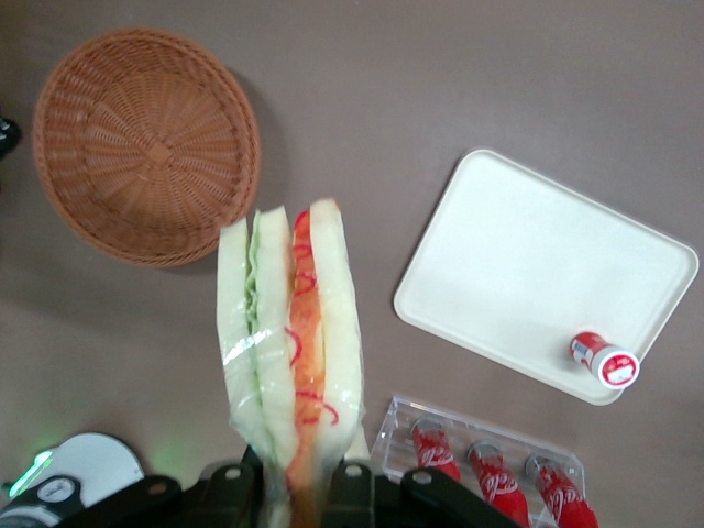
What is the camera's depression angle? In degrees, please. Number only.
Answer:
80
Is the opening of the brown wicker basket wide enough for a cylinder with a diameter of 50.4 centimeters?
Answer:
no
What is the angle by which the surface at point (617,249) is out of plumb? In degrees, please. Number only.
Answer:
89
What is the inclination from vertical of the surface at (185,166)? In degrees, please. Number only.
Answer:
89
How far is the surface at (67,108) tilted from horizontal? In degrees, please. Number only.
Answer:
57
